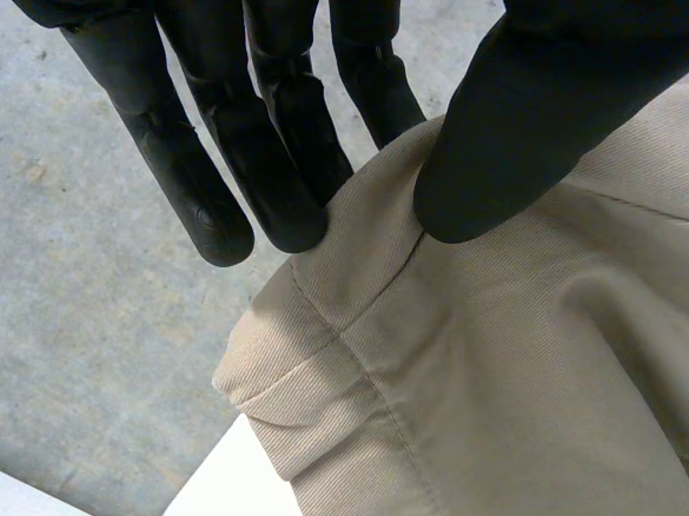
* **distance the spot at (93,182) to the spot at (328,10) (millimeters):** 403
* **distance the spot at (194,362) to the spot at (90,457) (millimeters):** 183
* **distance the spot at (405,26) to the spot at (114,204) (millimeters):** 501
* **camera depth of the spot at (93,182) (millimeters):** 588
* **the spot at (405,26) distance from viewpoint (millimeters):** 712
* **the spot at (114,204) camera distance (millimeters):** 599
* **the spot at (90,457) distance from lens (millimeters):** 624
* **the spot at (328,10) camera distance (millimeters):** 666
